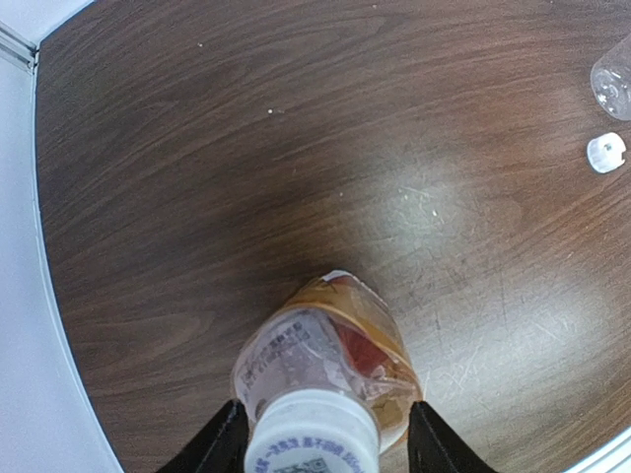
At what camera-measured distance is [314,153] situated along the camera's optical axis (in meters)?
0.25

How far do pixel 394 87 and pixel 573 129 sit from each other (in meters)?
0.17

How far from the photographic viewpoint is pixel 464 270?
0.24 metres

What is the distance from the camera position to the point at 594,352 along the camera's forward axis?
223 millimetres

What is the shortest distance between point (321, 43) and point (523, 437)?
390 millimetres

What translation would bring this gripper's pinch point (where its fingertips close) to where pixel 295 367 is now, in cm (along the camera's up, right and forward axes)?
(1.7, -1.0, 0.1)

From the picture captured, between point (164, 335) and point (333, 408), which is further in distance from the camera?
point (164, 335)

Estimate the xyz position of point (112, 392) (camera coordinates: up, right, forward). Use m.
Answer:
(-0.142, -0.205, 0.256)

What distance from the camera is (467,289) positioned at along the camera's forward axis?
0.24m

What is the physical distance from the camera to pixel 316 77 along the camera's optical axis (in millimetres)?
251

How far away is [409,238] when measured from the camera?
241 millimetres

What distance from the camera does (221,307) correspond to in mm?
250

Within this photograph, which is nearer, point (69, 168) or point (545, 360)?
point (545, 360)

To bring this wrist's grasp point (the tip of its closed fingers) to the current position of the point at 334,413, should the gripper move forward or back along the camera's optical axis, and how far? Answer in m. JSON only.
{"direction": "back", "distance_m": 0.022}

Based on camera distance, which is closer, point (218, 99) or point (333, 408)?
point (333, 408)

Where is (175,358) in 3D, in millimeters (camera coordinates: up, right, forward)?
(-95, -127, 251)

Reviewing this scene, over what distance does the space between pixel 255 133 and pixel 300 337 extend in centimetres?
19.7

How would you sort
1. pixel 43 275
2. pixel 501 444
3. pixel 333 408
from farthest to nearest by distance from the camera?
pixel 43 275 > pixel 501 444 > pixel 333 408

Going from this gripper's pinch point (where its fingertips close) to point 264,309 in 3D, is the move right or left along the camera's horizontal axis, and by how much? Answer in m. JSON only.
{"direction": "left", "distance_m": 0.046}

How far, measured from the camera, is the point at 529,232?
0.23 meters

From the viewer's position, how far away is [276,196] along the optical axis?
0.25m

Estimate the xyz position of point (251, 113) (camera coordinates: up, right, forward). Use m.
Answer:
(0.109, -0.060, 0.254)

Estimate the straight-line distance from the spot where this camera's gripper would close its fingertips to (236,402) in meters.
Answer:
0.03

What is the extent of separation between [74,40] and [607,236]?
0.63m

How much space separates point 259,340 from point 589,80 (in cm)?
37.1

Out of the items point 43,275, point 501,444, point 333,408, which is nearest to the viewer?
point 333,408

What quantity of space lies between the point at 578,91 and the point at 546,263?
17.7 cm
